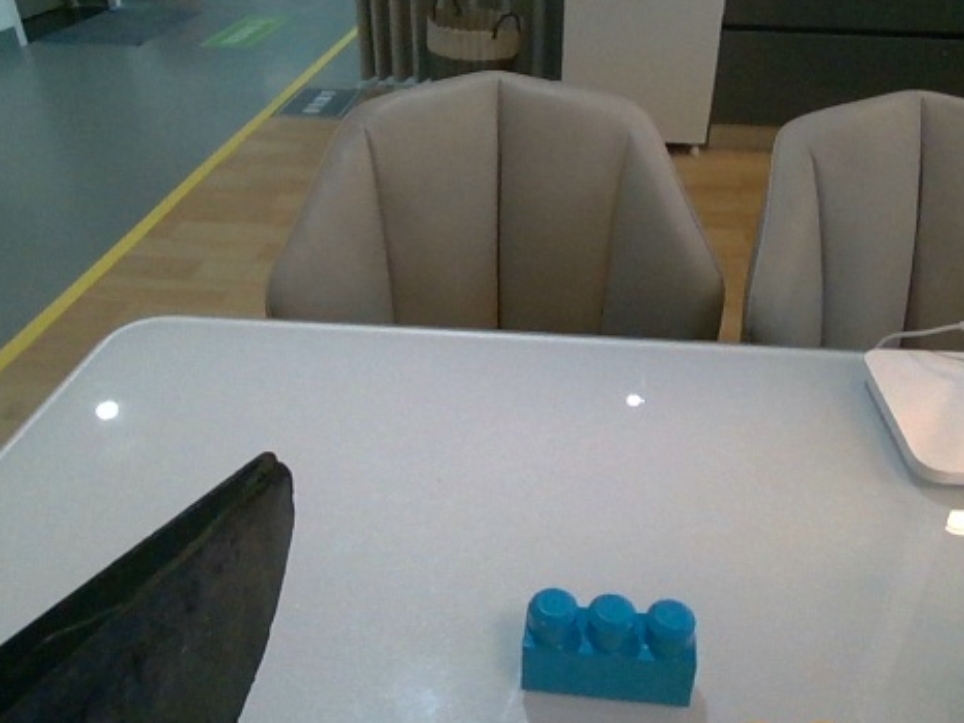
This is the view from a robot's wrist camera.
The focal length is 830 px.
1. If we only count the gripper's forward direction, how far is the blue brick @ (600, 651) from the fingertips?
216 mm
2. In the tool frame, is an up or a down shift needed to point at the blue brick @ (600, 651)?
down
